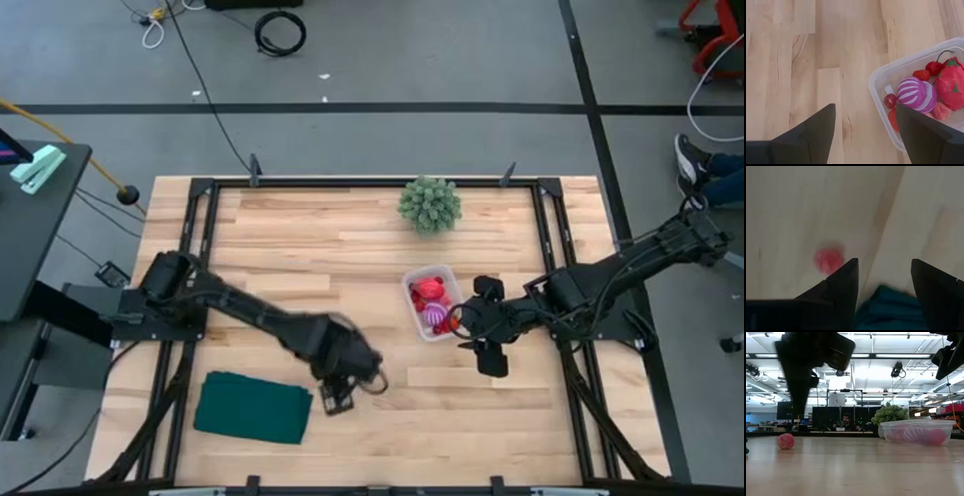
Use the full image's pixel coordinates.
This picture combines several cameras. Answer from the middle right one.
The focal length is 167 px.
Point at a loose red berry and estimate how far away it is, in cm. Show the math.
Position in the image: (828, 260)
Edges: (816, 266), (843, 249)
Size in the image = sqrt((843 - 816)^2 + (266 - 249)^2) = 32 px
True size: about 3.2 cm
Depth = focal length * true size / size in the image = 167 * 3.2 / 32 = 16.7 cm
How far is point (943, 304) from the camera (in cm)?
6.9
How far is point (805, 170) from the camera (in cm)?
13.8
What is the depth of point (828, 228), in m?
0.157
